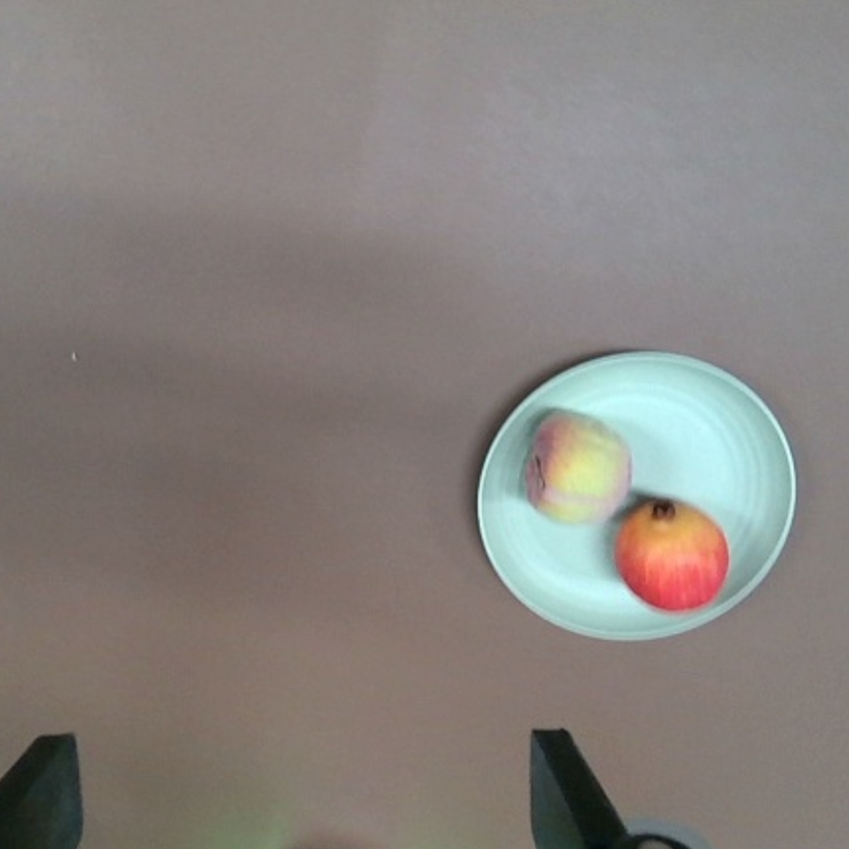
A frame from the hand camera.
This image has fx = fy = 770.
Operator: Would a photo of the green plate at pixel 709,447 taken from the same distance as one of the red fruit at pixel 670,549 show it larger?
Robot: yes
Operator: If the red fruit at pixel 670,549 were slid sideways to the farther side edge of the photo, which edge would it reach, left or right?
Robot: left
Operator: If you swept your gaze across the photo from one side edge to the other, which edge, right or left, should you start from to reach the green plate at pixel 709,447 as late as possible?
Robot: left
